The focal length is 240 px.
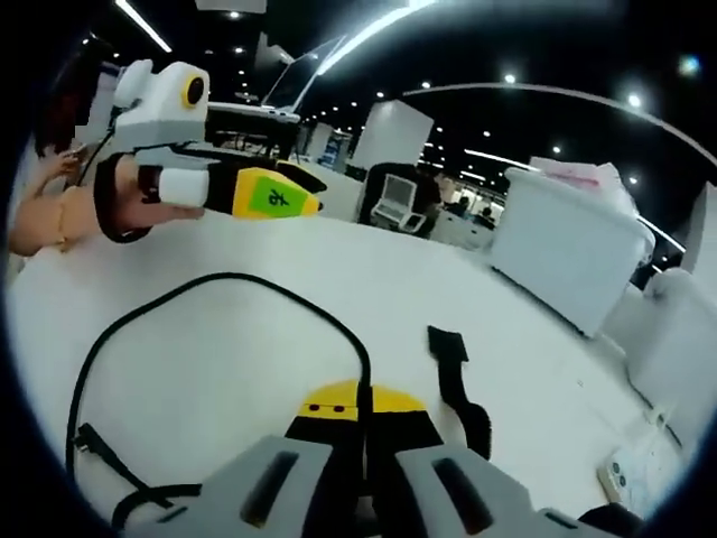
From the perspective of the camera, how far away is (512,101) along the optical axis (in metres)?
2.450

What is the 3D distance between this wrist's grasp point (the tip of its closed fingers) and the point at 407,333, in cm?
7.0

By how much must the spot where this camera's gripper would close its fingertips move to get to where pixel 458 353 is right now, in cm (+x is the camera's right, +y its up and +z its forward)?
(6.2, -1.5, 5.2)

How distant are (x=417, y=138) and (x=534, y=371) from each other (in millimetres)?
5331

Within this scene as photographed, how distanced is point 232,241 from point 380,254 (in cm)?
21.5

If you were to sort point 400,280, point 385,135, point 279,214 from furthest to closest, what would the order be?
point 385,135, point 400,280, point 279,214

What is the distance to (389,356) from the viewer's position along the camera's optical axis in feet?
0.528

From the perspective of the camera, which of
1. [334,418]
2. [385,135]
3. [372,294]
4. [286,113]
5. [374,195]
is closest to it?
[334,418]

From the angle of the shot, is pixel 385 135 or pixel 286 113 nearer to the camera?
pixel 286 113

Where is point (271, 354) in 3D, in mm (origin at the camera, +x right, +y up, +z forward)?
(-59, -50, 125)

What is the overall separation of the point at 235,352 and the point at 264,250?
152mm

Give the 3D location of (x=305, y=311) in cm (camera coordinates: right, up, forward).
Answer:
(-5.1, -3.2, 17.7)

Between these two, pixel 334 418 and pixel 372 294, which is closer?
pixel 334 418

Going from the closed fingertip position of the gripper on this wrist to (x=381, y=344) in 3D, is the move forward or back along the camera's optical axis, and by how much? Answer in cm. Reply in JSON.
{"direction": "forward", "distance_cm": 4.4}

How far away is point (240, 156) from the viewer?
0.154m

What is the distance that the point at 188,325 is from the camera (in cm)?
11.3

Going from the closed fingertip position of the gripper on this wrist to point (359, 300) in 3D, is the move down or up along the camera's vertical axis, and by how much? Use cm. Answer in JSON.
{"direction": "up", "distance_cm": 2.6}

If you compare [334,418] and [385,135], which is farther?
[385,135]

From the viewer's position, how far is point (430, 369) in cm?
16.1

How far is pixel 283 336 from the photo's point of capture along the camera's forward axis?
0.143m

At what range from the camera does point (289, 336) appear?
0.145 meters

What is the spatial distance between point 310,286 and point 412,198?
277.3 centimetres

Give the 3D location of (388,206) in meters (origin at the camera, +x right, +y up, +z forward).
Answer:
(0.219, 0.814, 2.976)

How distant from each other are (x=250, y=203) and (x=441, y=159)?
5782 mm

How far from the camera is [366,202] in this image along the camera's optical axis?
333.4 centimetres

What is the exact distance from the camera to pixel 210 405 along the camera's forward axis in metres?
0.079

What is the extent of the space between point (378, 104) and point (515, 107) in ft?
9.526
